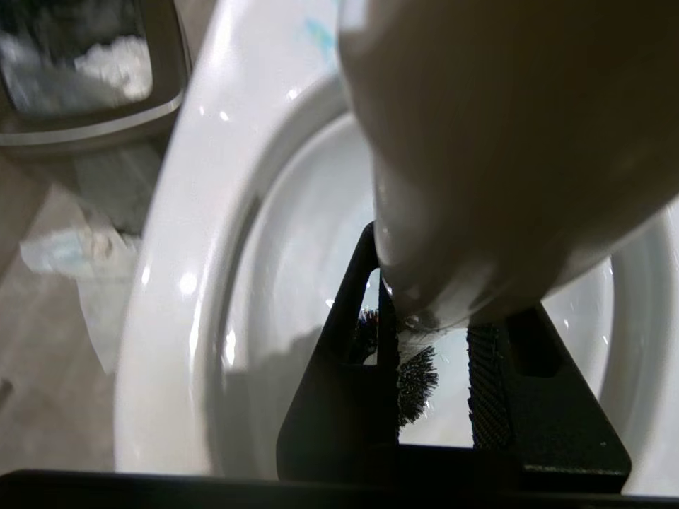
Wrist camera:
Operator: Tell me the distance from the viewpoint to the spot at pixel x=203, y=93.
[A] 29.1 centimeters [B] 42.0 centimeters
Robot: [A] 29.1 centimeters
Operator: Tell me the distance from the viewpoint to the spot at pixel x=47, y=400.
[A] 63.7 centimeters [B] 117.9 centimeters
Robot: [A] 63.7 centimeters
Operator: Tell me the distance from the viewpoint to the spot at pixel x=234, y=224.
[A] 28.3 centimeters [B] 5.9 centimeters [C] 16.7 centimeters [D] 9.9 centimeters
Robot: [A] 28.3 centimeters
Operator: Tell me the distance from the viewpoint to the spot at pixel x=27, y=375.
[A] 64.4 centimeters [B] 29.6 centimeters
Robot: [A] 64.4 centimeters
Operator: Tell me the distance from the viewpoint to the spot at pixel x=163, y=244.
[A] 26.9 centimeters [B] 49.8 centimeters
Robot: [A] 26.9 centimeters
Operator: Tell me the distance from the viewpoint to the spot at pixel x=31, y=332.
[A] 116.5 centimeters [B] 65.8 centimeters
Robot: [B] 65.8 centimeters
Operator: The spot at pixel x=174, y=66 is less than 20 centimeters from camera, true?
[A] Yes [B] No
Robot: [B] No
